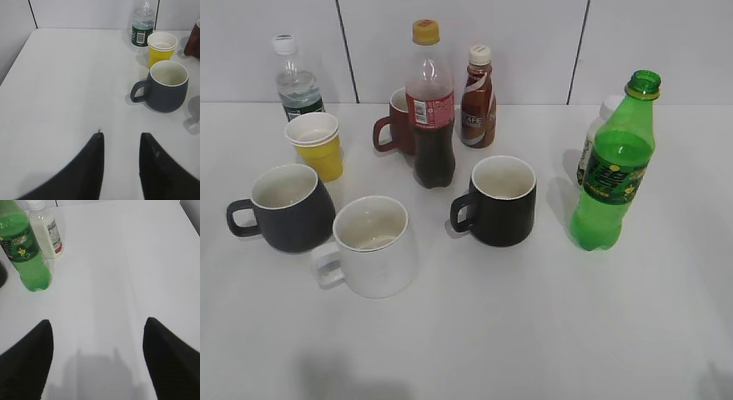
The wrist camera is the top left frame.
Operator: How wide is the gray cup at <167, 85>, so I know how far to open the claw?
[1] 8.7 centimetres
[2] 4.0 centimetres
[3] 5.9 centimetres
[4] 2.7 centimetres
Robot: [1] 8.7 centimetres
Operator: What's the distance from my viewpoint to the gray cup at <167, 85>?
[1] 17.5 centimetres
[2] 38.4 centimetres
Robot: [2] 38.4 centimetres
